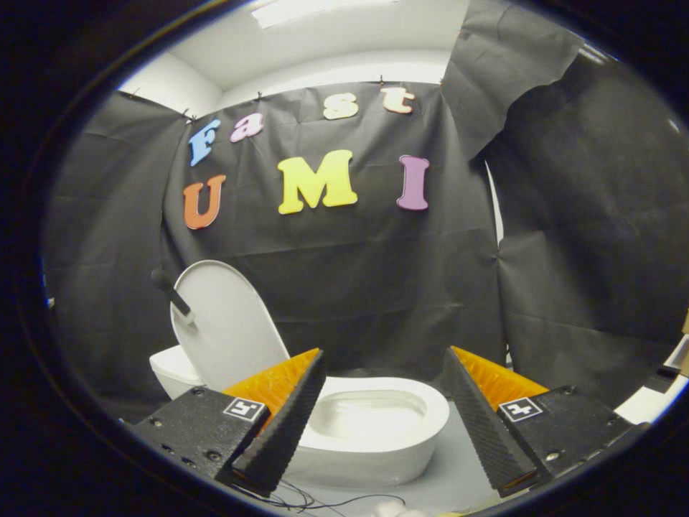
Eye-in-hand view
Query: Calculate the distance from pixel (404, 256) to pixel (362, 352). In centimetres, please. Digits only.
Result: 62.3
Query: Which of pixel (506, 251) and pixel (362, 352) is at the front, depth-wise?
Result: pixel (506, 251)
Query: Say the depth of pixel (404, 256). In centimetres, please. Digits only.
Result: 105.8
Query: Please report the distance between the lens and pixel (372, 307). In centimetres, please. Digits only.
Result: 110.1
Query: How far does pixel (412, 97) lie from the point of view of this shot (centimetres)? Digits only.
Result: 93.8
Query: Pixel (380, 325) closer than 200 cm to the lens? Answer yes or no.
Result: yes
